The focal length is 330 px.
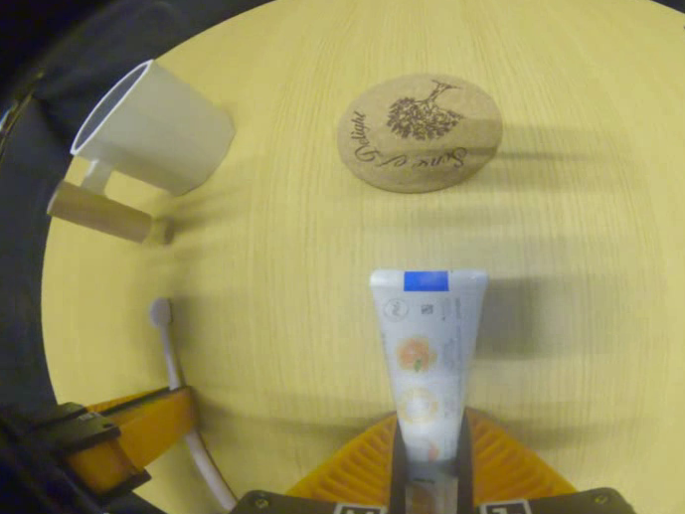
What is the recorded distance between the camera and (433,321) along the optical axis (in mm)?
106

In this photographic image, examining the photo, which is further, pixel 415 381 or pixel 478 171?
pixel 478 171

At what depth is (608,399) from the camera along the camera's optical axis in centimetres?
9.6

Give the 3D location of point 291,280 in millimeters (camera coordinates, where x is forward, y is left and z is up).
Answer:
(172, 28, -14)

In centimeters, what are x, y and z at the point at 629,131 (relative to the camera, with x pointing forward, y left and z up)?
(11.7, -15.7, 9.4)

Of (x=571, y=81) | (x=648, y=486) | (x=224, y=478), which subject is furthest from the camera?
(x=224, y=478)

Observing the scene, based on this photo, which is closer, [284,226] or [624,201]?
[624,201]

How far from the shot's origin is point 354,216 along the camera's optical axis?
0.17 meters

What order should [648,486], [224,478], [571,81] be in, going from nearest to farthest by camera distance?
[648,486] < [571,81] < [224,478]

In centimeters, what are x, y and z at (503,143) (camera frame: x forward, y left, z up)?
(14.5, -8.0, 7.2)

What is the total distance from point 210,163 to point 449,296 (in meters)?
0.20

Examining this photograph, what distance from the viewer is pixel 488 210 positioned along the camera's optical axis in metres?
0.14

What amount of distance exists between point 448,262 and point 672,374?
0.14m

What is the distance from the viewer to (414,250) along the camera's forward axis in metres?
0.15

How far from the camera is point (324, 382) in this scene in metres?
0.15

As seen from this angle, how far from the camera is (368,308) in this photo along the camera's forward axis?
15.3cm

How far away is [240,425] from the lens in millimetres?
169

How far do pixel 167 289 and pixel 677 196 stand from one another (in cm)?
33.9

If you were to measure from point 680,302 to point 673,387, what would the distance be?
52 mm

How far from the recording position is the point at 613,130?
4.79 inches

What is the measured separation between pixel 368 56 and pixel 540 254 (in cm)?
20.3

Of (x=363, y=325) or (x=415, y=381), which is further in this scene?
(x=363, y=325)

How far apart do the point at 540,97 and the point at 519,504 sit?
220mm
